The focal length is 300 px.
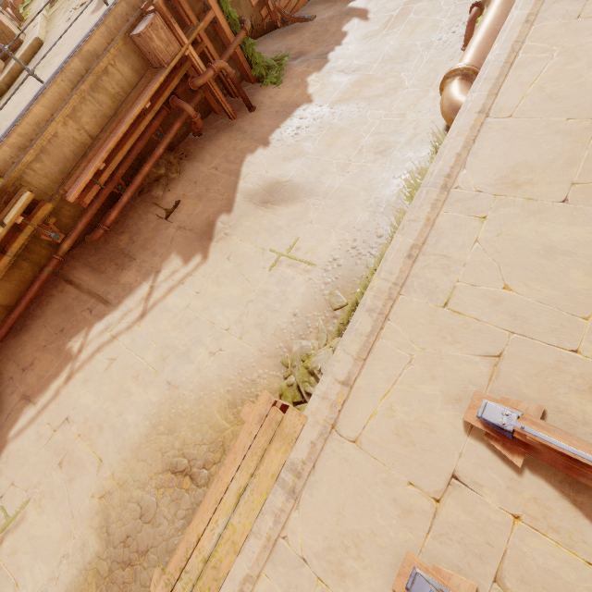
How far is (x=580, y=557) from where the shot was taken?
2.03m

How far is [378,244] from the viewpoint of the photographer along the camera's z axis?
464cm

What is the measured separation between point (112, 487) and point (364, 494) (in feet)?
11.8

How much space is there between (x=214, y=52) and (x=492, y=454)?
9337 mm

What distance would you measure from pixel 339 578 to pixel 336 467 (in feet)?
2.70

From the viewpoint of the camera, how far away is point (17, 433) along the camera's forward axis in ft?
16.3

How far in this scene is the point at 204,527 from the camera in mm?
3209

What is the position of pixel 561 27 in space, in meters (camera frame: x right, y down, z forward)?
(3.35, -3.39, 3.73)

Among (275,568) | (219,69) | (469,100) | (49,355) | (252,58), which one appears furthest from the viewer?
(252,58)

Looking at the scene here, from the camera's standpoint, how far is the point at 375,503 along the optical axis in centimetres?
262

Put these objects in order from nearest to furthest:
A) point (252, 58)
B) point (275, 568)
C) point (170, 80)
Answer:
point (275, 568) → point (170, 80) → point (252, 58)

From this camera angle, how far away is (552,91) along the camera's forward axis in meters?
3.45

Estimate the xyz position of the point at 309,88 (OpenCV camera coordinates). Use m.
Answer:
(0.35, -5.46, 7.79)

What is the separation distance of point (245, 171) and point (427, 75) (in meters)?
4.67

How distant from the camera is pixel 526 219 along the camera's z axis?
3.02 m

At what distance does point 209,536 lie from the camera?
10.3 ft

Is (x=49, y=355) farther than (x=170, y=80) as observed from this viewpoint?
No

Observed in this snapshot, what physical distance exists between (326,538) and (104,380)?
14.2 ft

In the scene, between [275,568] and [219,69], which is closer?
[275,568]

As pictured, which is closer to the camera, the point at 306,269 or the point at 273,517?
the point at 273,517

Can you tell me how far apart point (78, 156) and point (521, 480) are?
27.6 feet

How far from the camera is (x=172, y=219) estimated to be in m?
6.76

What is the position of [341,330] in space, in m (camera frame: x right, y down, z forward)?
(0.63, 0.48, 4.06)
